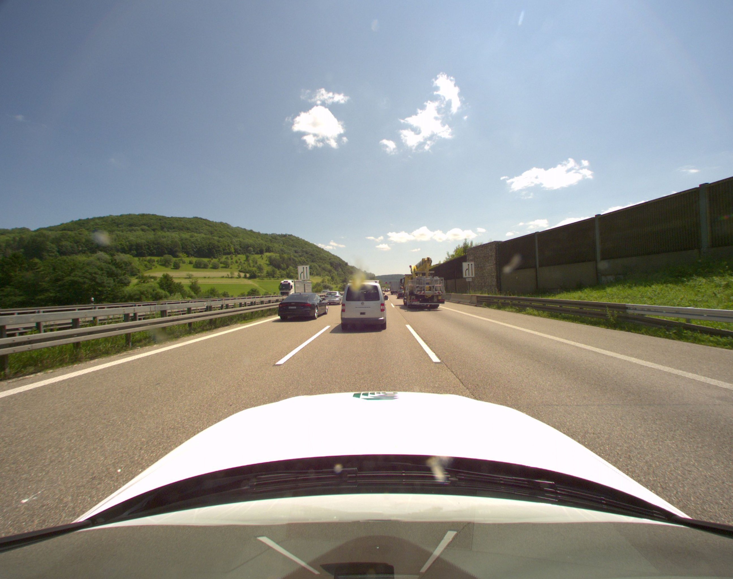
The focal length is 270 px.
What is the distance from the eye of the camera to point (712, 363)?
5290 mm

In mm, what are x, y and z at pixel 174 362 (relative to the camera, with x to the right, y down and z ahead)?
(-4255, 1596, 5924)

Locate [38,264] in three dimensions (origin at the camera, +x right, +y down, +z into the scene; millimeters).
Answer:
(-92857, -6518, 76527)

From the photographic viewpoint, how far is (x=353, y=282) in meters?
11.6

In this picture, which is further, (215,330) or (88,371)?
(215,330)

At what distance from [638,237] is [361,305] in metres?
16.1

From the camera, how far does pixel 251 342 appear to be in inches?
327

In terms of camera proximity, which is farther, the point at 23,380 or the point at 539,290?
the point at 539,290

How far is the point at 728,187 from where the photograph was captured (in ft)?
37.5

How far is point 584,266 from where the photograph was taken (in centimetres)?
1821

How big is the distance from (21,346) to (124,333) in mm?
2105

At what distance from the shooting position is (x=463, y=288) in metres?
34.1

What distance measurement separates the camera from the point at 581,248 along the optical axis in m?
18.4

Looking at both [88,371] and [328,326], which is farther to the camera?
[328,326]

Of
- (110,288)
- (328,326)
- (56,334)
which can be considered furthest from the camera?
(110,288)

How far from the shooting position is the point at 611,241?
53.9 feet

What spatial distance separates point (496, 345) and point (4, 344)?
33.7 feet

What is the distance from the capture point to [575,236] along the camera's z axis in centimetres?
1884

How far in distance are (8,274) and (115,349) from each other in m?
113

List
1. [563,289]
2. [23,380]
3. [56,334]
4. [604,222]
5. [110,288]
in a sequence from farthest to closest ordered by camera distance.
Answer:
[110,288] → [563,289] → [604,222] → [56,334] → [23,380]

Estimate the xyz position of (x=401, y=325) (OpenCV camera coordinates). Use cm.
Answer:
(127, 156, 1161)

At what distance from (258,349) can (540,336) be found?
322 inches

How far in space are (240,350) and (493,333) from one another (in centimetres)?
759
